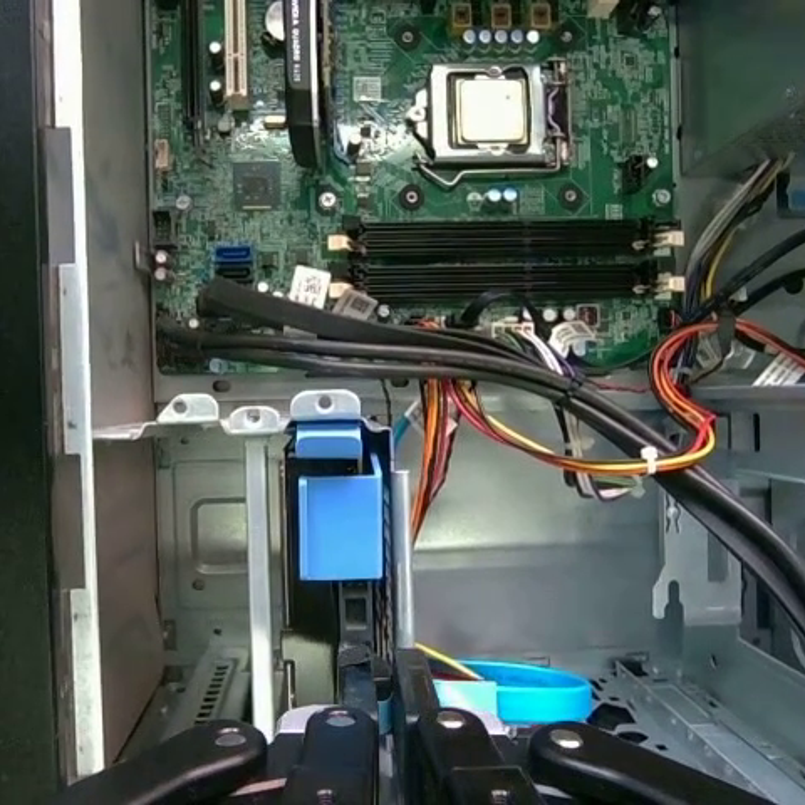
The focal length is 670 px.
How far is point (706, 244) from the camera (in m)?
0.30
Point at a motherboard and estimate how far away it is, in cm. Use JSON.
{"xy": [398, 160], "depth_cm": 30.6}
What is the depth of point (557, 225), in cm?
30.4
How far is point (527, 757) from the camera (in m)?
0.10
